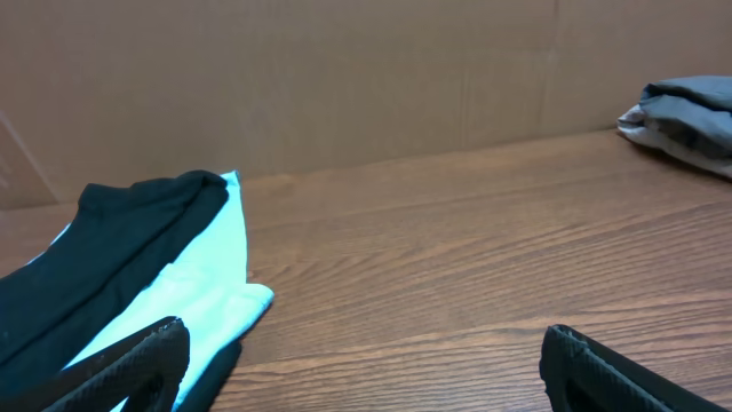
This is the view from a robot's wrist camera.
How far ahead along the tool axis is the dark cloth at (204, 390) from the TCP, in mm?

111

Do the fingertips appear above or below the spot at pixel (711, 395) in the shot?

above

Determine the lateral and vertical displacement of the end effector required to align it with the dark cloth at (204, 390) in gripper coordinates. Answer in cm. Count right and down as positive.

-11.9, 16.6

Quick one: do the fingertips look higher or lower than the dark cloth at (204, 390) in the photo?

higher

